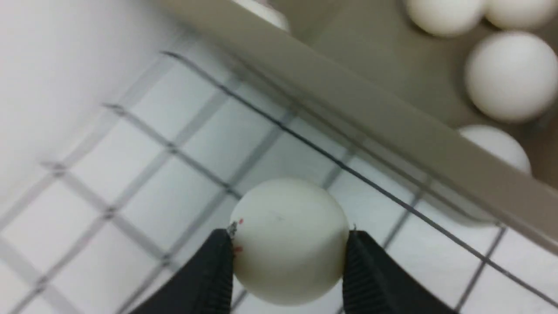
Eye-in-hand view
<question>How far into the scene is the ball near (x=289, y=244), counting from the camera?
A: 10.9 centimetres B: 5.7 centimetres</question>
<answer>A: 10.9 centimetres</answer>
<question>How far into the scene is the spot at pixel (x=490, y=260), counting from the camera?
A: 74.7 centimetres B: 18.1 centimetres C: 36.8 centimetres D: 8.9 centimetres</question>
<answer>B: 18.1 centimetres</answer>
<question>How far into the scene is the spot at pixel (x=101, y=227), counting from the camera?
A: 30.3 centimetres B: 19.7 centimetres C: 46.6 centimetres</question>
<answer>B: 19.7 centimetres</answer>
<question>How far into the scene is the spot at pixel (x=94, y=112), counting from the camera?
A: 11.4 centimetres B: 22.3 centimetres C: 43.7 centimetres D: 5.8 centimetres</question>
<answer>B: 22.3 centimetres</answer>
